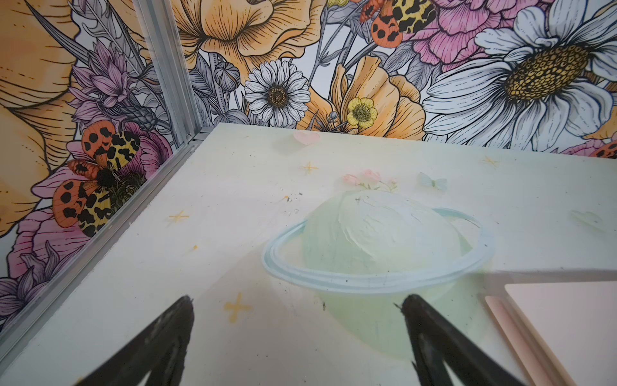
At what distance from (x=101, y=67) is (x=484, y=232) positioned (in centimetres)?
51.9

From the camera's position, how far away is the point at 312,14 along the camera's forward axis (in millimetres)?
335

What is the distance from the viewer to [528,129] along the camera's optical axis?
408 millimetres

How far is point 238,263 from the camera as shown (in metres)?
0.22

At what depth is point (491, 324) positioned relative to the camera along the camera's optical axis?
0.19 meters

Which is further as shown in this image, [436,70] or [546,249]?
[436,70]

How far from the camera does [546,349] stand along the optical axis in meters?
0.15

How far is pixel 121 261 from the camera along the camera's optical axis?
0.707ft

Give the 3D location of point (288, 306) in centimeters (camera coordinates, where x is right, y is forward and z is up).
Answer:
(-1.2, 19.2, -9.9)

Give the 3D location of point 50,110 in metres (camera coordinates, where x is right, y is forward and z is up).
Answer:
(-0.266, 0.229, 0.075)

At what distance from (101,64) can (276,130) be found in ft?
0.86

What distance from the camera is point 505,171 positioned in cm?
36.4

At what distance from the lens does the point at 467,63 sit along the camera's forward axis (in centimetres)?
35.2

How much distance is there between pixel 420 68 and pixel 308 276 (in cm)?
36.4

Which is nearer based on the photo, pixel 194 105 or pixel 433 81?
pixel 433 81

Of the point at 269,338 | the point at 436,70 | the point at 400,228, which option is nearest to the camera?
the point at 269,338

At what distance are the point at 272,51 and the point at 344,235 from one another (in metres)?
0.31
